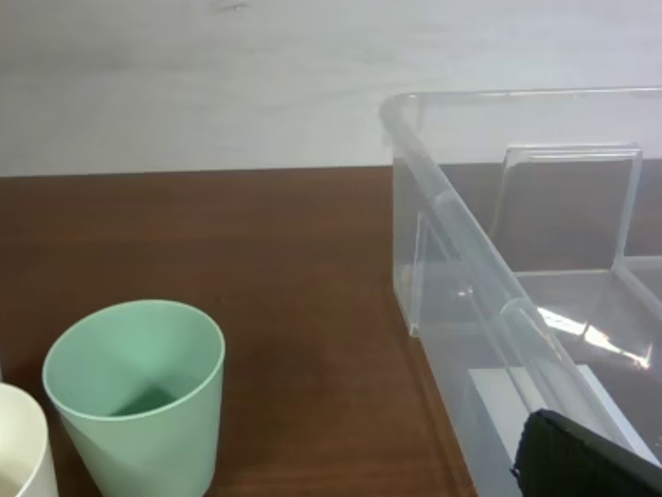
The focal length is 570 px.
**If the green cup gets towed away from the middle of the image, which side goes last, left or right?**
right

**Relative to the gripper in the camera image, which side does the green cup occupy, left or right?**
left

